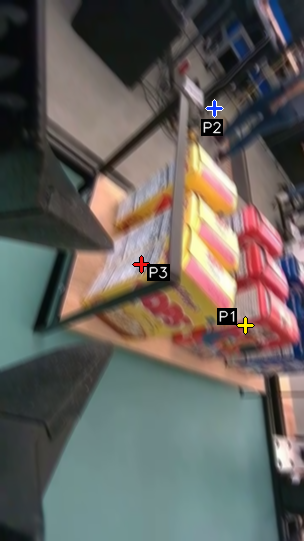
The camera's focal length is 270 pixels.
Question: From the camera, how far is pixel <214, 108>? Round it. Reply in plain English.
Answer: 3.4 meters, roughly.

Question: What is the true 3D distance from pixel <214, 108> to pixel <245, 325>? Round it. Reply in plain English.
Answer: Around 3.8 meters, point to point.

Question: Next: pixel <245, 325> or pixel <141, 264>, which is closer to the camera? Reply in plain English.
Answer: I'd say pixel <141, 264>.

